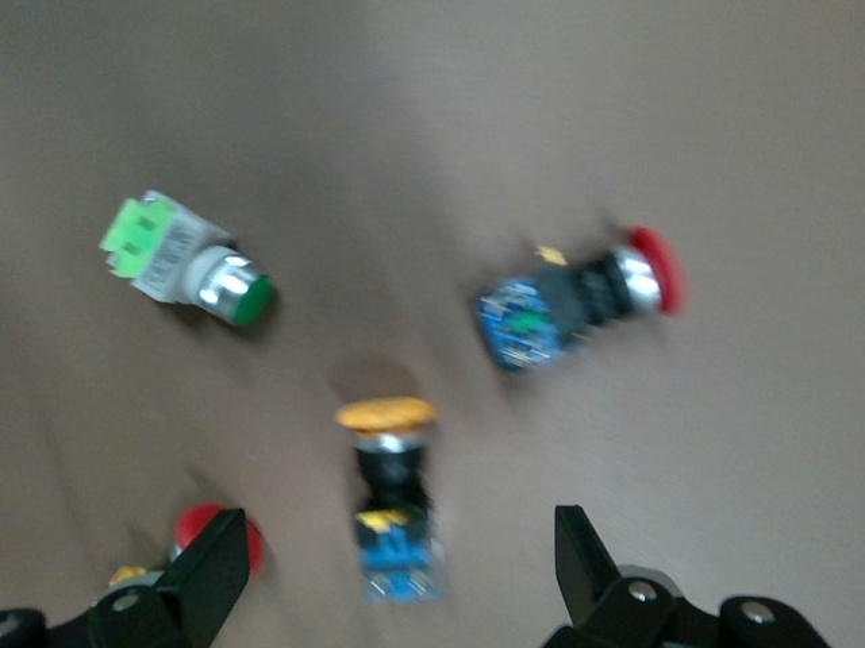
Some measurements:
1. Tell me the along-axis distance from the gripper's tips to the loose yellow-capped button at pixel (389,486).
The forward offset of the loose yellow-capped button at pixel (389,486) from the gripper's fingertips along the tool axis is 3.7 cm.
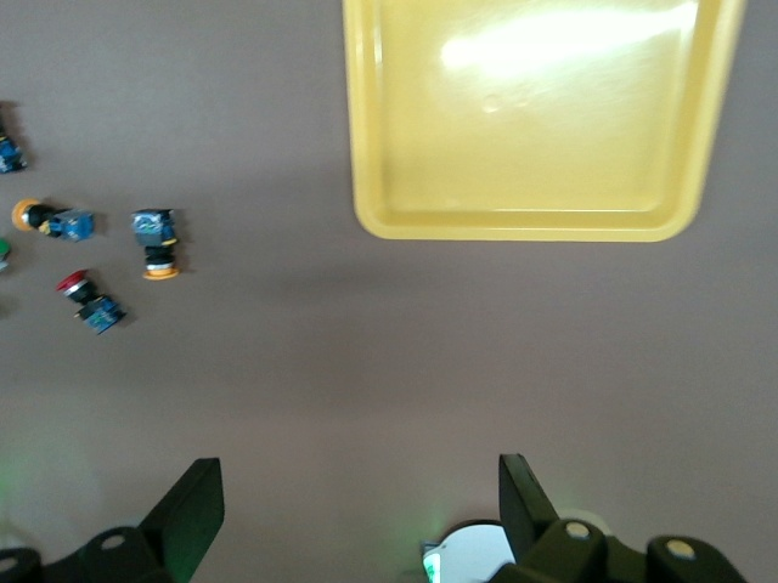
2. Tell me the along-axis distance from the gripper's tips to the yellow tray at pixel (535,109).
The forward offset of the yellow tray at pixel (535,109) from the gripper's fingertips along the tool axis is 31.4 cm.
